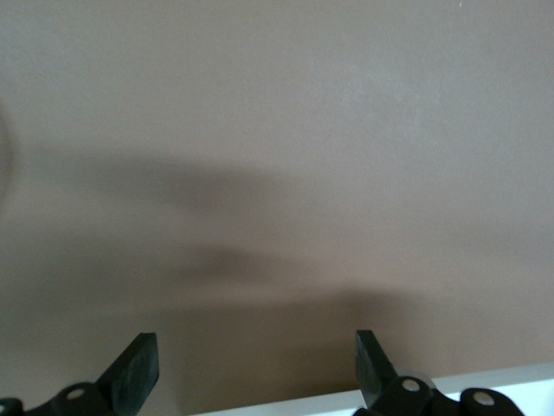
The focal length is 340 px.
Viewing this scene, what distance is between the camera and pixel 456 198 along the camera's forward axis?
28.8 cm

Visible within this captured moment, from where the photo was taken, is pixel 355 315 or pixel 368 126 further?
pixel 355 315

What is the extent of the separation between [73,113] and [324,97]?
0.21 meters

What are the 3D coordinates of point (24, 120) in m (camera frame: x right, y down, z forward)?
(-0.214, -0.076, 0.278)

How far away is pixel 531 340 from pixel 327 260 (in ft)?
0.69

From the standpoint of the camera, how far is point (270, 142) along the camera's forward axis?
0.28 meters

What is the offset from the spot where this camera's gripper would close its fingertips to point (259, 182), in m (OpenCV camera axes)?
(-0.007, -0.087, 0.123)

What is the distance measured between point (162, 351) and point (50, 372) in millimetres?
115

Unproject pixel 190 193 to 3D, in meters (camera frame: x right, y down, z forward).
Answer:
(-0.077, -0.016, 0.290)

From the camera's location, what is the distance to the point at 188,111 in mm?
276

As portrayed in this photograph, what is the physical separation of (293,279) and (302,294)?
1.7 centimetres

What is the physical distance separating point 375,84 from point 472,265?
18.2 cm

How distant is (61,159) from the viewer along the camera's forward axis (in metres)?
0.28

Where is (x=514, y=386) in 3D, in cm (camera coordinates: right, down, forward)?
(13.1, 9.8, 18.6)

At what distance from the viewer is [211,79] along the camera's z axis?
0.27m

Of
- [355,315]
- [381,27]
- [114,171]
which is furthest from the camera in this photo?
[355,315]

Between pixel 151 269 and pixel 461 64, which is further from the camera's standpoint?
pixel 151 269

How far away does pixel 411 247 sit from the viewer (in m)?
0.30

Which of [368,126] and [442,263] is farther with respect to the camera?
[442,263]

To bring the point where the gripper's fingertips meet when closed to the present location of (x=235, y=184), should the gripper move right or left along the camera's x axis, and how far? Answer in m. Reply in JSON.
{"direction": "left", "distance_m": 0.028}

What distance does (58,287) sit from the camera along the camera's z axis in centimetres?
31.0

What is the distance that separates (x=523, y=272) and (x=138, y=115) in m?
0.36

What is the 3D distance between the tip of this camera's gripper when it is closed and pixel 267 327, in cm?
15.8

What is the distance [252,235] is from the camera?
29.7 cm

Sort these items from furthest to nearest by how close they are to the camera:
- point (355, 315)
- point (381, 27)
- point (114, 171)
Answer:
point (355, 315), point (114, 171), point (381, 27)

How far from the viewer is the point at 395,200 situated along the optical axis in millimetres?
289

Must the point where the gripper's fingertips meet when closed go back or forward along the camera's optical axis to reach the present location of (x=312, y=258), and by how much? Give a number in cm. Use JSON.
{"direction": "forward", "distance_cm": 13.7}
